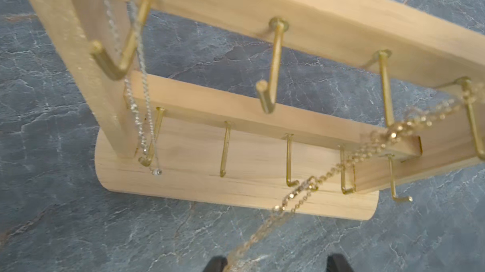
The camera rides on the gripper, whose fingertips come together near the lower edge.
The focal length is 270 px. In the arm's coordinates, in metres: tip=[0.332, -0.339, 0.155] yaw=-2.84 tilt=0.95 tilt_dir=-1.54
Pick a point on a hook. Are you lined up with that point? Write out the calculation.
Hook: at (267, 88)
Going straight down, the gripper lands at: (211, 260)
Offset right in the picture ~ -0.015 m (measured in the arm's xy plane; from this camera angle, the point appears right of the landing spot)
Offset up in the picture ~ 0.045 m
Picture right, in the arm's axes = (cos(yaw), sin(yaw)) = (cos(-2.84), sin(-2.84)) = (-0.955, -0.297)
Picture up, in the arm's axes = (-sin(yaw), cos(yaw)) = (0.297, -0.955)
Move = offset right * picture right + offset up * picture up = -0.015 * (-0.955, -0.297) + 0.045 * (0.297, -0.955) = (0.028, -0.039) m
Goal = tip + move = (0.332, -0.339) + (0.028, -0.039) = (0.360, -0.378) m
Length of the move = sqrt(0.028**2 + (-0.039)**2) = 0.048 m
Lined up (within 0.02 m)? 0.048 >= 0.02, so no
